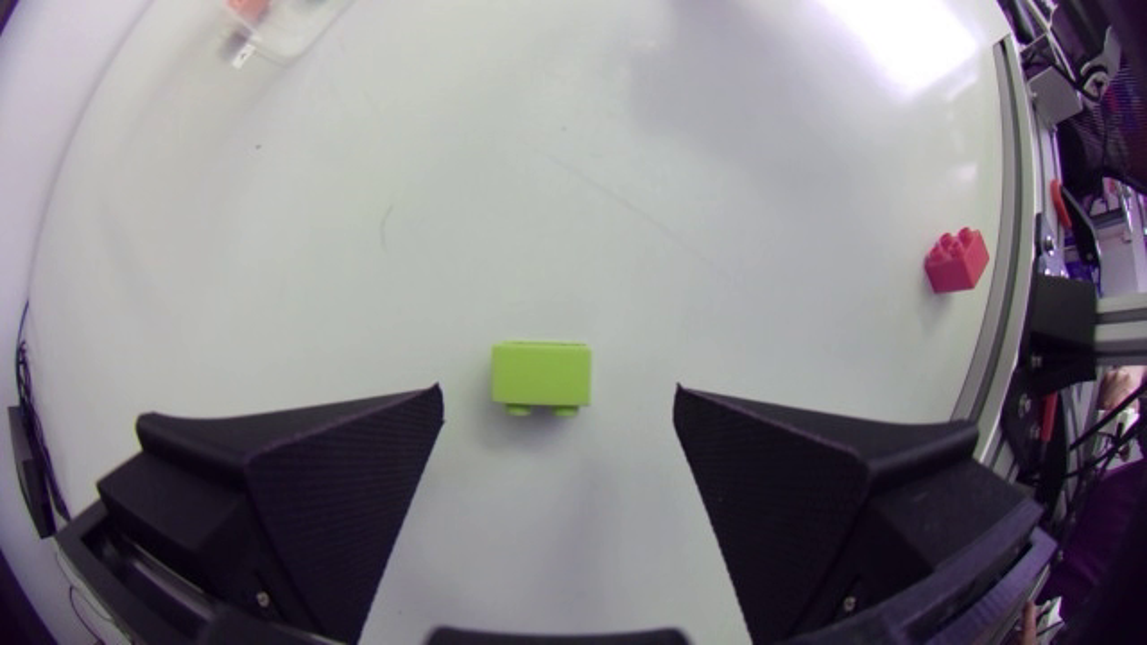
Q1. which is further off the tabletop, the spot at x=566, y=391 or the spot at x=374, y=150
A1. spot at x=566, y=391

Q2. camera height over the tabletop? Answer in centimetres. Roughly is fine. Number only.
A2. 16

